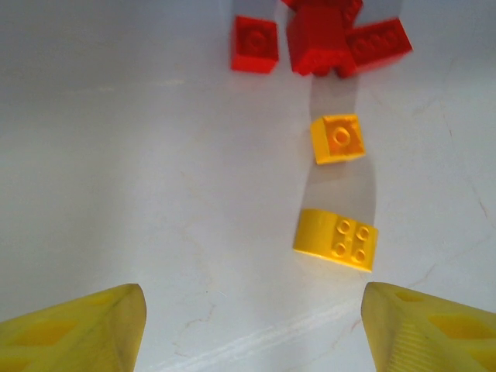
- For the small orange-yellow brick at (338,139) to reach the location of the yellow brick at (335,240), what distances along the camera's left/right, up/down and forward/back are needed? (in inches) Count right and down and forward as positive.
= -0.2, 2.8, -0.4
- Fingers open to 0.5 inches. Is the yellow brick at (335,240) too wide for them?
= Yep.
